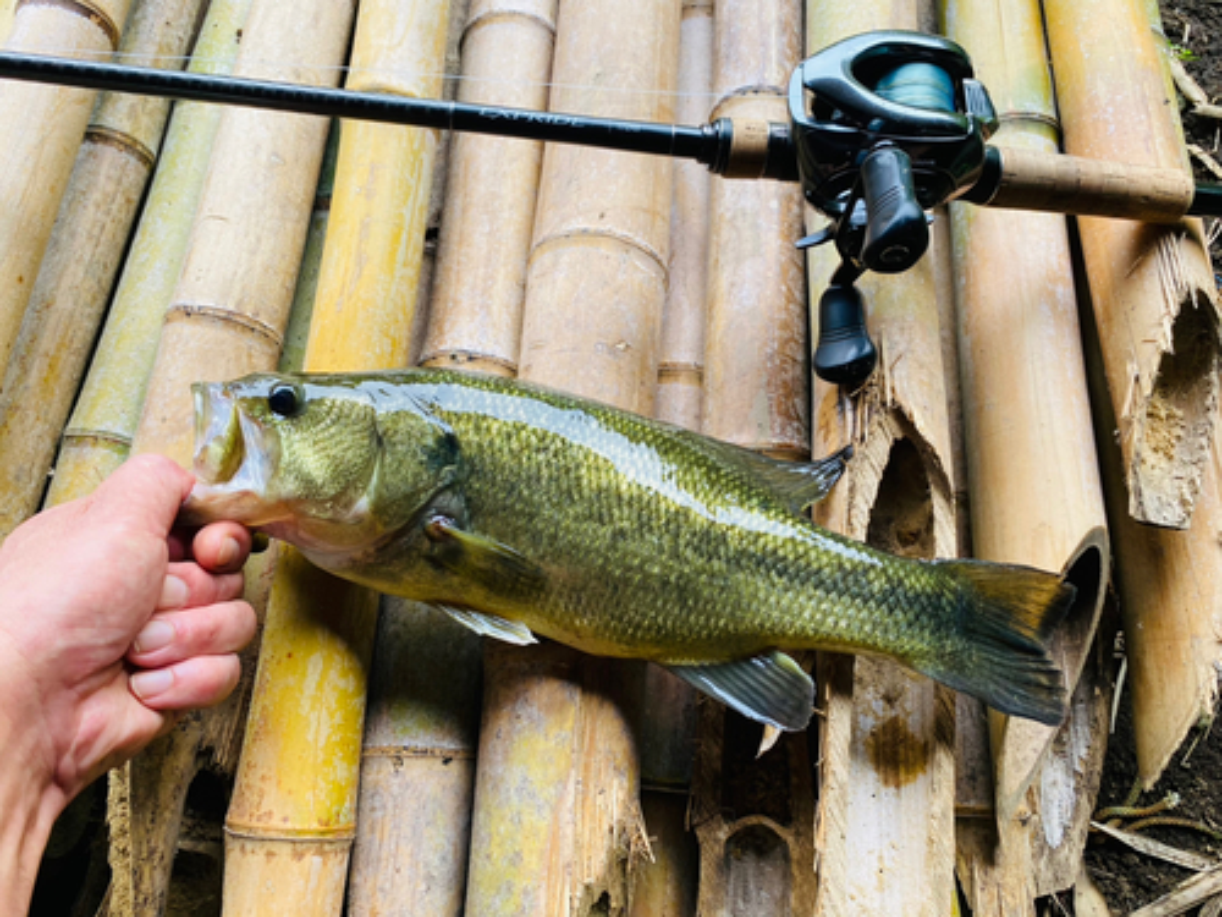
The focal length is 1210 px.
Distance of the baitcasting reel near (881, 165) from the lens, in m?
0.435 m
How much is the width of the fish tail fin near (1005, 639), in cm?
5.5 cm
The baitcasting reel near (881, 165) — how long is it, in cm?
13.5 cm
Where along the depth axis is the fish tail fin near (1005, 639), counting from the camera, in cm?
43.0 cm
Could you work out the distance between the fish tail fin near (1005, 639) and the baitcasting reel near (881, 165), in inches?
6.9 in
